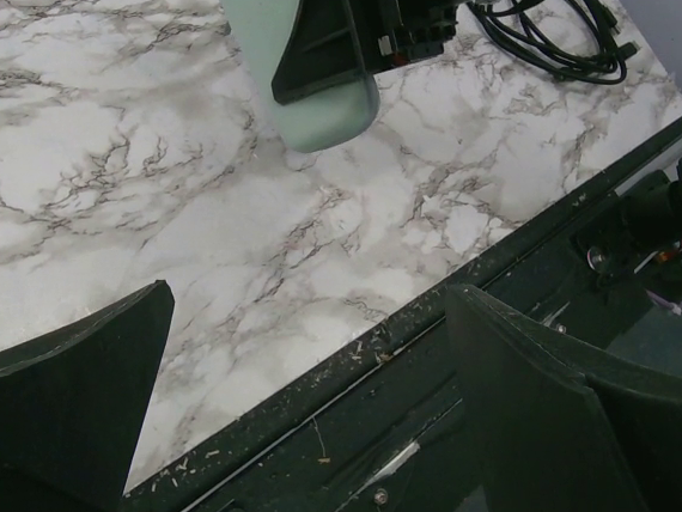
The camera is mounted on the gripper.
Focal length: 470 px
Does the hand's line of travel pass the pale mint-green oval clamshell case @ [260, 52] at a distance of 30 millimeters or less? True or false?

false

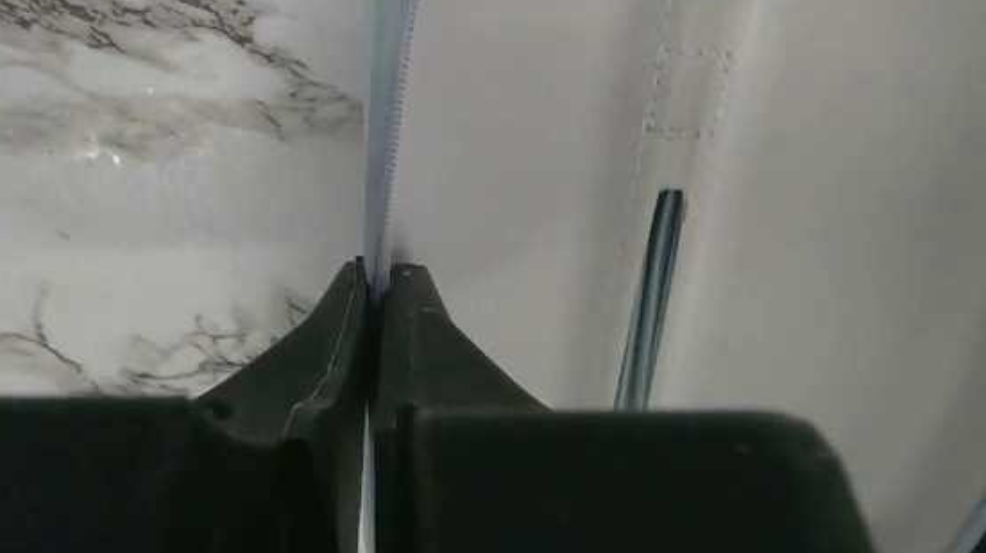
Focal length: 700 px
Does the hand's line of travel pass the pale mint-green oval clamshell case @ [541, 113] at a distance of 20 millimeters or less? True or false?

false

